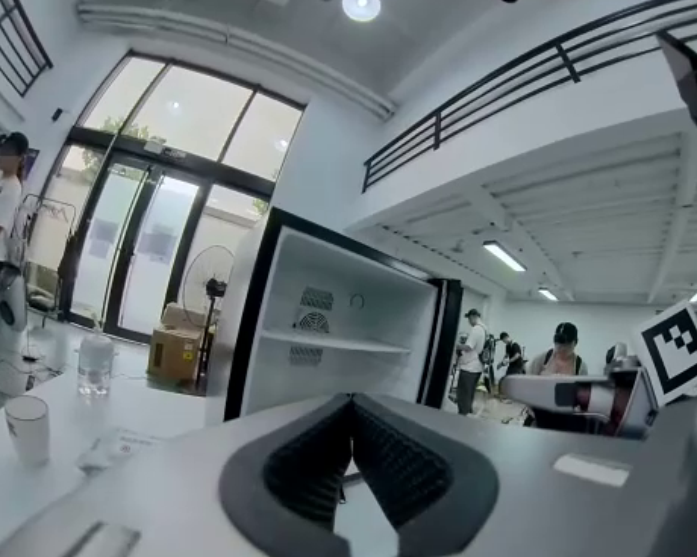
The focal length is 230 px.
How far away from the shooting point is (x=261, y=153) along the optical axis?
10.569ft

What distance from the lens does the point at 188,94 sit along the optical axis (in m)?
2.659

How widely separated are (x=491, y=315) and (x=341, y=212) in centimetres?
425.8

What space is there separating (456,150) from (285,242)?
225.0 centimetres

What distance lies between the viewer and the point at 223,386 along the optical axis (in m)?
0.279

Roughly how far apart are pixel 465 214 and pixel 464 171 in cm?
102.7

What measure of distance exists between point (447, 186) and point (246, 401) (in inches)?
87.79

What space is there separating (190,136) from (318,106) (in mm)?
2146

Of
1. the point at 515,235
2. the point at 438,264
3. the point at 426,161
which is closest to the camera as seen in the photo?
the point at 426,161

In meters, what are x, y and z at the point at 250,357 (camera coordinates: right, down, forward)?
(-0.128, 0.105, 0.277)

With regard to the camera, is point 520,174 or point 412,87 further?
point 412,87

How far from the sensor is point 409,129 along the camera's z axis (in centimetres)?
278.0

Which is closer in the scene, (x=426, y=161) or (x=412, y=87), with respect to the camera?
(x=426, y=161)

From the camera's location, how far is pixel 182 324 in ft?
7.850

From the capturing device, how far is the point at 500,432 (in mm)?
59

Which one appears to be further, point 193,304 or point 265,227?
point 193,304

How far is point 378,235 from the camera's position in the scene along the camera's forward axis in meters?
3.813

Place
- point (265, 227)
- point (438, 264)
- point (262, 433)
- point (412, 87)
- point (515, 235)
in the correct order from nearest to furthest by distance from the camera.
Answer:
point (262, 433), point (265, 227), point (515, 235), point (412, 87), point (438, 264)

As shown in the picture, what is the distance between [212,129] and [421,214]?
341.8cm

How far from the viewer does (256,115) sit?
3.183 m

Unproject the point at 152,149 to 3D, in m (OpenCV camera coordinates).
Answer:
(-2.861, -1.910, 2.469)

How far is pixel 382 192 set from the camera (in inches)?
113.09

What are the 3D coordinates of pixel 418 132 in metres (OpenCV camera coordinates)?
(0.911, -1.901, 2.610)
